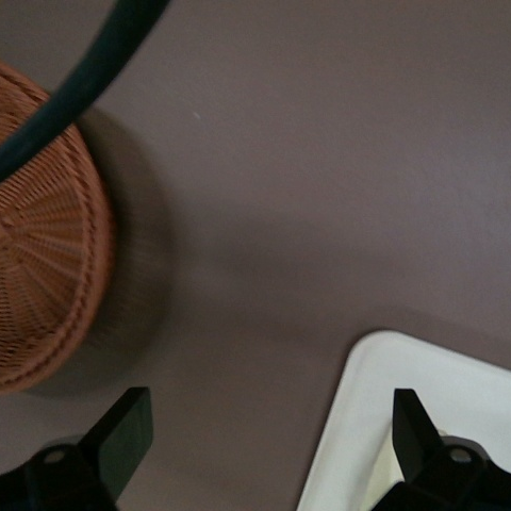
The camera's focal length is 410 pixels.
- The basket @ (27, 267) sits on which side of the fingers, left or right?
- left
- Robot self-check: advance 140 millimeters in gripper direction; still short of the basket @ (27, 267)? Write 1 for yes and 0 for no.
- 1
